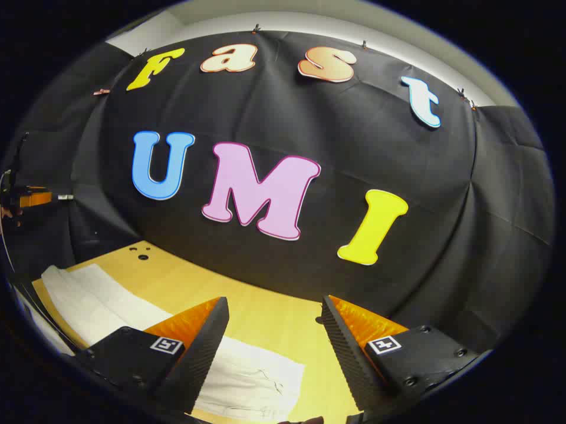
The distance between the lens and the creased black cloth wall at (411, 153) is 20 inches.
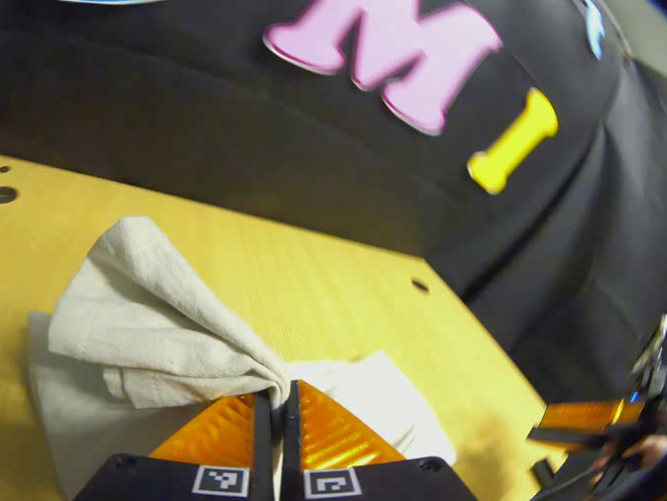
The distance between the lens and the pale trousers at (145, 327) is 4 inches.
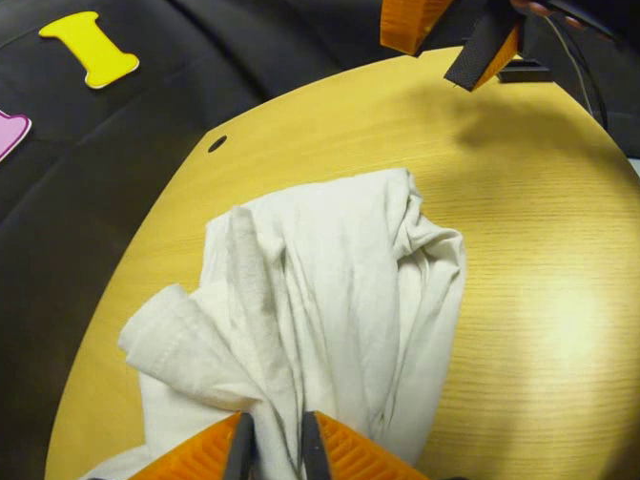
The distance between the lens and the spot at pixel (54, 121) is 13 inches.
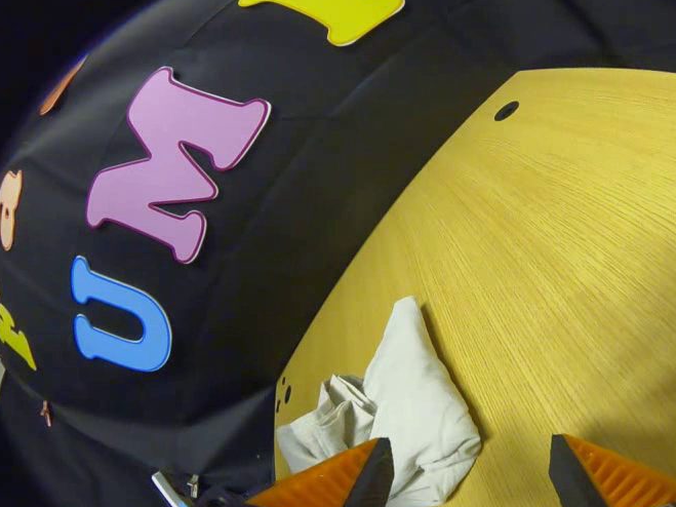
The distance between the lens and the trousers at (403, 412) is 10 inches.
